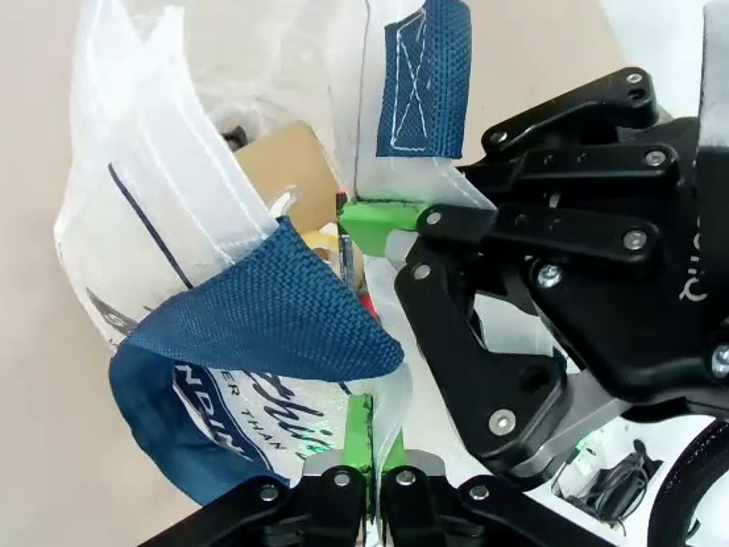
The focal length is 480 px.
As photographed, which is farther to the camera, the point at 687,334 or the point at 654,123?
the point at 654,123

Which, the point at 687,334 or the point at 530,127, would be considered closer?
the point at 687,334

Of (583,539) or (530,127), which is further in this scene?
(530,127)

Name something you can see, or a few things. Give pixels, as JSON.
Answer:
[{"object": "navy strap", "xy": [268, 319]}]

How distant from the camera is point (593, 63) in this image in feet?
1.73

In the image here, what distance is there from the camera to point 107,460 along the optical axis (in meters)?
0.33

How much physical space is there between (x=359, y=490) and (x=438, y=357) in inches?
1.35

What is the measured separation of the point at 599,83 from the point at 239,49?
0.30m

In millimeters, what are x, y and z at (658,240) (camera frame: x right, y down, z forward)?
(60, -7, 85)

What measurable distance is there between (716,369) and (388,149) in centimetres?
10.7

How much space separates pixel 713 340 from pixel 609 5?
0.73m

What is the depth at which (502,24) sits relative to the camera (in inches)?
18.10

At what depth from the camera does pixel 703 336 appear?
0.241 feet

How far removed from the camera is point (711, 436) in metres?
0.13

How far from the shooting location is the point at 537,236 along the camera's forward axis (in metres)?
0.10

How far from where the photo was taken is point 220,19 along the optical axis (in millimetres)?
332

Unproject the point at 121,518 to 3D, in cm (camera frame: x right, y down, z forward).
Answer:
(-20.8, 20.6, 33.0)

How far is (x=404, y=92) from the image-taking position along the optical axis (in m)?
0.13
